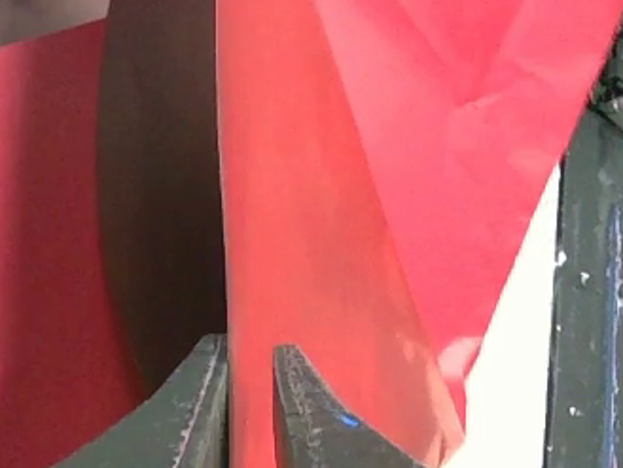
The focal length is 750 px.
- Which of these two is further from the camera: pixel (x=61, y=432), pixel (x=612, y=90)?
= pixel (x=612, y=90)
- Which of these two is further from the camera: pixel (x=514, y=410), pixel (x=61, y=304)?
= pixel (x=514, y=410)
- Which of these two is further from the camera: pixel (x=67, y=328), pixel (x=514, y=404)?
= pixel (x=514, y=404)
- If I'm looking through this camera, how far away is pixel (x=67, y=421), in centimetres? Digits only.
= 23.4
